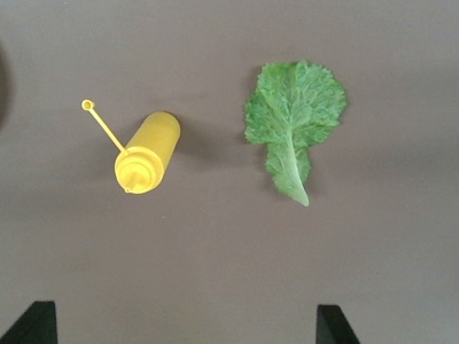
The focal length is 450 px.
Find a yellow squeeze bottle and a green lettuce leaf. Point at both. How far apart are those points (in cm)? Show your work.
Yellow squeeze bottle: at (141, 163), depth: about 41.2 cm
Green lettuce leaf: at (294, 108), depth: about 51.9 cm
Gap in the image plane: about 17.1 cm
Depth gap = 51.9 - 41.2 = 10.7 cm
Distance = sqrt(gap in the image plane^2 + depth gap^2) = sqrt(17.1^2 + 10.7^2) = 20.2 cm
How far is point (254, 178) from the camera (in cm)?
57.5
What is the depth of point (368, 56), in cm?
51.6
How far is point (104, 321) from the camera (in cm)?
66.3
